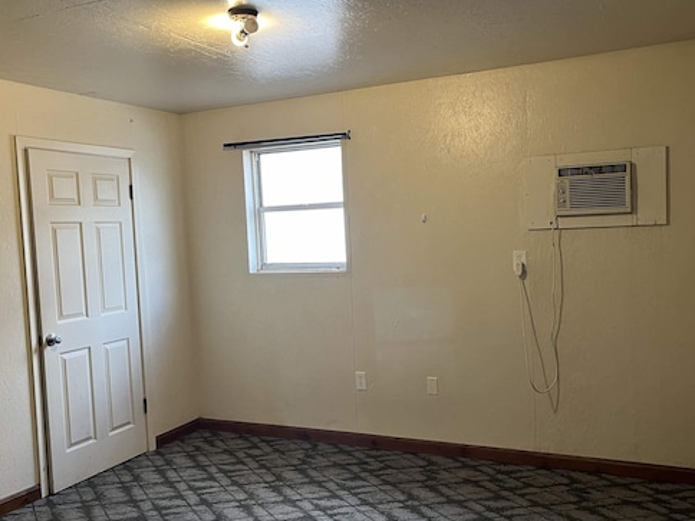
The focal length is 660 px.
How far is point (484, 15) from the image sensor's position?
2912 millimetres

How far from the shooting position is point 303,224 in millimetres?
4731

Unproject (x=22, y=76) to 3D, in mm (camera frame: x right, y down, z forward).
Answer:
(-1773, -1001, 3654)

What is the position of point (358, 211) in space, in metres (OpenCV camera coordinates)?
(0.07, -0.32, 4.42)

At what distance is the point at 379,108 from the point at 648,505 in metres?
2.77

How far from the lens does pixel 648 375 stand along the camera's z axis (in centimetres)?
365

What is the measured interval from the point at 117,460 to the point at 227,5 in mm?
3063

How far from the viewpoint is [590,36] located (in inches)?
130

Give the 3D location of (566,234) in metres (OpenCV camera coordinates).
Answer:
(1.25, -0.15, 3.80)

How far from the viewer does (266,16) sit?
2806 mm

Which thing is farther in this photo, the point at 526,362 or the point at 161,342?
the point at 161,342

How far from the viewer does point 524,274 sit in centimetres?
392

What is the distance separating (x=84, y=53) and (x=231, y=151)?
1631 millimetres

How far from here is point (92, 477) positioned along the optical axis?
413cm

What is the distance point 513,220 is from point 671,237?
855 mm

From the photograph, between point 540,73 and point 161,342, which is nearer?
point 540,73

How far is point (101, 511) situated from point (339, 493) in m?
1.31

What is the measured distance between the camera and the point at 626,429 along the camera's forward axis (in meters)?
3.73

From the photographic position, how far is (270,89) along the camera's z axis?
14.1 ft

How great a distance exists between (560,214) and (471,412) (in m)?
1.35
